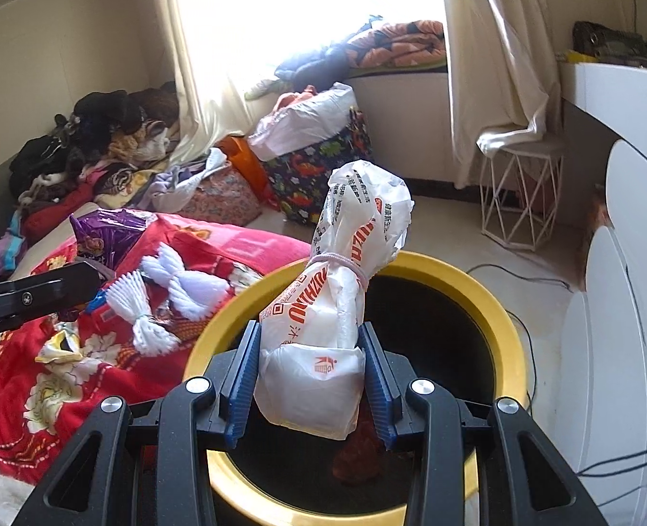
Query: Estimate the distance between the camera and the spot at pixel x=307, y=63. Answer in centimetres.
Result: 129.4 centimetres
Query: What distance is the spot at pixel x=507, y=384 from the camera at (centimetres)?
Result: 16.1 centimetres
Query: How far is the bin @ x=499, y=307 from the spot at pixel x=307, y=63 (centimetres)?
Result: 154.7 centimetres
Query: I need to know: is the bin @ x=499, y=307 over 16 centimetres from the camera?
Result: Yes
